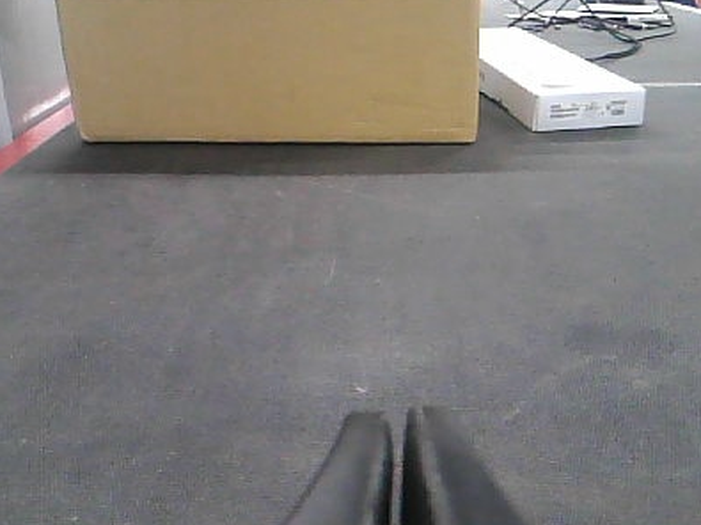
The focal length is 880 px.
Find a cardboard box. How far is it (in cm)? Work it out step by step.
Position in the image: (215, 25)
Edges: (61, 26), (476, 26)
Span in the image = 476 - 61 = 415 px
Actual span ~ 44.3 cm
Depth = focal length * actual span / span in the image = 880 * 44.3 / 415 = 93.9 cm
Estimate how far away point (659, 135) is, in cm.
102.5
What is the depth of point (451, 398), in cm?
47.9
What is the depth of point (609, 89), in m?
1.062
